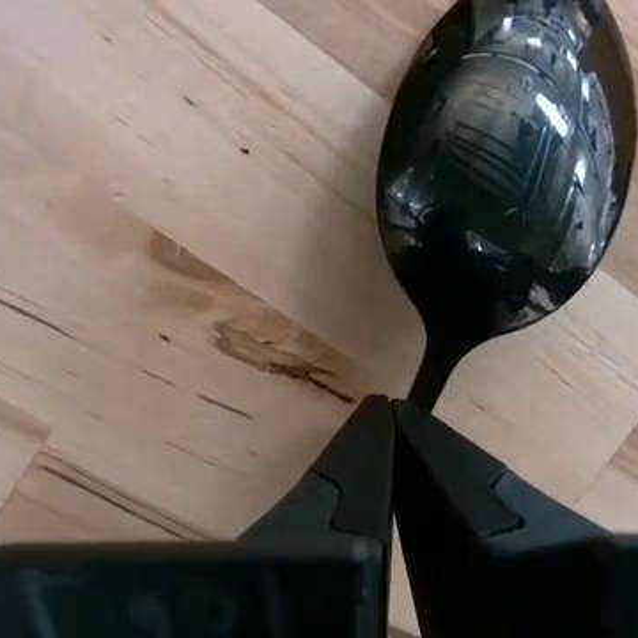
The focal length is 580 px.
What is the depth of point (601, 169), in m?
0.09
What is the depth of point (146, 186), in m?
0.10
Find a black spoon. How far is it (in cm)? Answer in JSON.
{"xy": [505, 160], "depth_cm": 8.6}
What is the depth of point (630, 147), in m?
0.10
